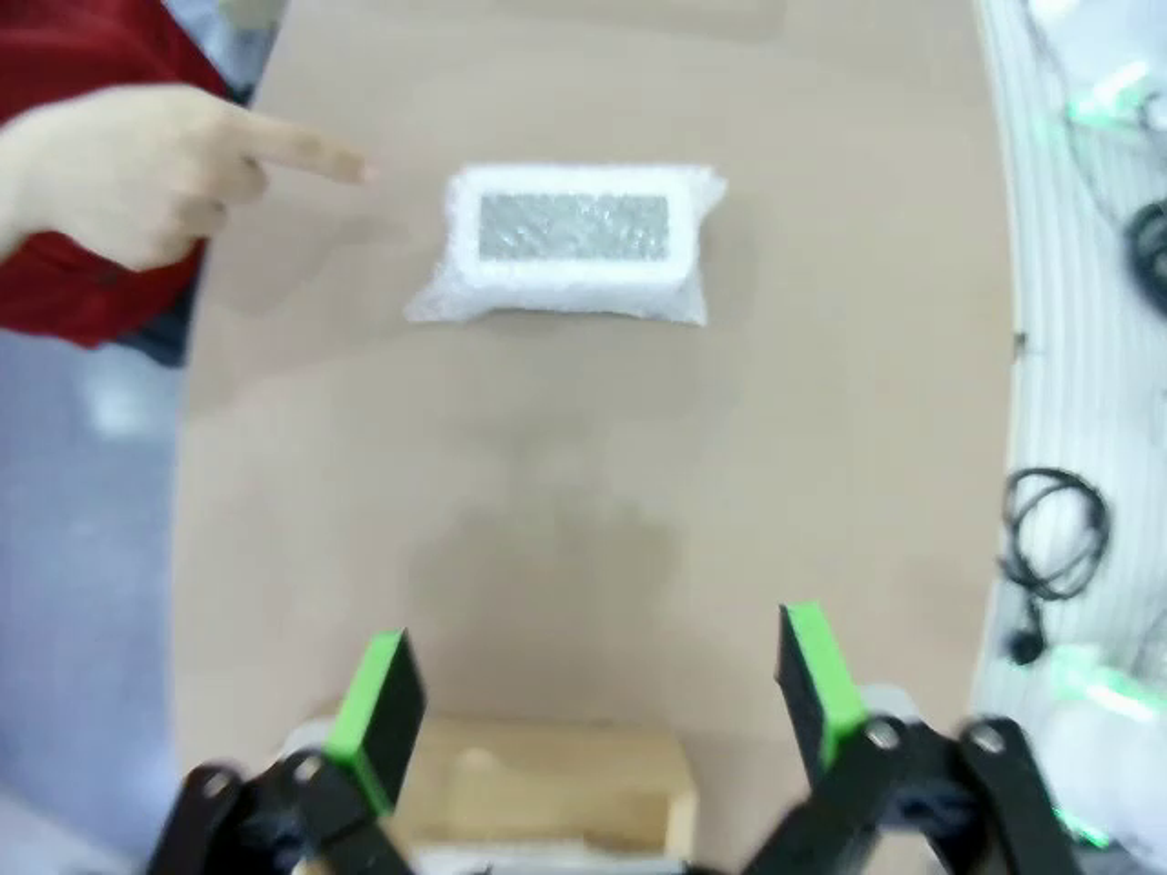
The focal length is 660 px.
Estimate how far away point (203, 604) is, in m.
0.41
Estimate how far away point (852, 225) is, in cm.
42.0
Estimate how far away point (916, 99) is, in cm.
42.2
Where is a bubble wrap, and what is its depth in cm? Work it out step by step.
Position in the image: (569, 237)
Endpoints: (564, 309), (565, 165)
Span in the image = sqrt((565 - 564)**2 + (309 - 165)**2) = 144 px
Real span ~ 8.7 cm
Depth = focal length * real span / span in the image = 660 * 8.7 / 144 = 39.9 cm
